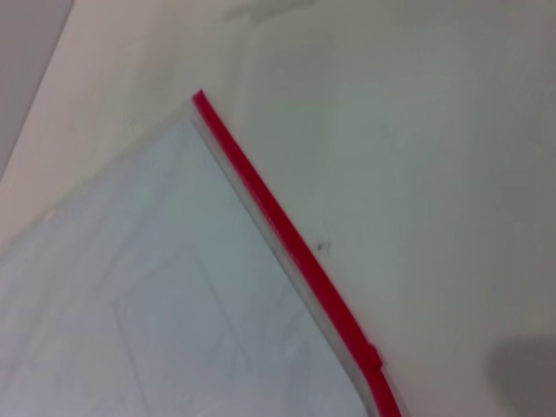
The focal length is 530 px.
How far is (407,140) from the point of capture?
12.01 inches

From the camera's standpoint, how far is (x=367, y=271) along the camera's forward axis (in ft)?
0.912

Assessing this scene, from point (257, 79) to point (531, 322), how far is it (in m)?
0.247

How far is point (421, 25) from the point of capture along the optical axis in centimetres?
34.2

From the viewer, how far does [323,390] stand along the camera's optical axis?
0.258 m

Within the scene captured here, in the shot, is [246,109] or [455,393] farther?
[246,109]

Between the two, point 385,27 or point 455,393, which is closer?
point 455,393

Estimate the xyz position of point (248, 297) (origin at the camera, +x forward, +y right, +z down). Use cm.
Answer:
(30.3, -1.3, 5.0)

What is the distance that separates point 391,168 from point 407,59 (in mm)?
80

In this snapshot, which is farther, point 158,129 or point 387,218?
point 158,129

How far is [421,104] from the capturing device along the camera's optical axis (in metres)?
0.312

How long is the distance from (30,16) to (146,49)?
0.127 meters

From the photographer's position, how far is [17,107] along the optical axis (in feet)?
1.590

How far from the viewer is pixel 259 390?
273 mm

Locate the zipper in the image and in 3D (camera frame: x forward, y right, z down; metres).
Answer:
[287, 234], at (0.311, 0.009, 0.014)

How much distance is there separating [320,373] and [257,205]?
11.4 cm

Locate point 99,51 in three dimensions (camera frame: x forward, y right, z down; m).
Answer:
(0.497, -0.161, -0.149)

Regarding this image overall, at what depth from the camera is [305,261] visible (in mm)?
297
